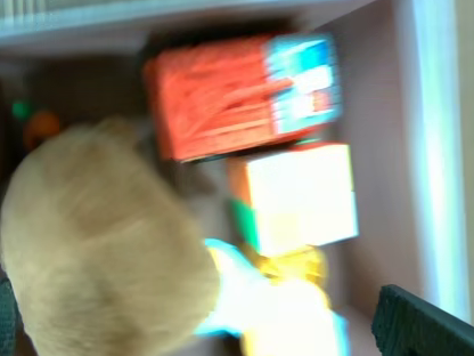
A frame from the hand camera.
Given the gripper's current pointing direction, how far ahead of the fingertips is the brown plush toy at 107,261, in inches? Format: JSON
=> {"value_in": 1.2}
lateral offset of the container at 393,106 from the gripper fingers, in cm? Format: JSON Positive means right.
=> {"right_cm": 9.1}
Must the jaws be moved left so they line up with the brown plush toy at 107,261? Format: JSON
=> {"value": true}
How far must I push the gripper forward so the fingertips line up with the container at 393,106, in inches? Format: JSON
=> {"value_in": 3.9}
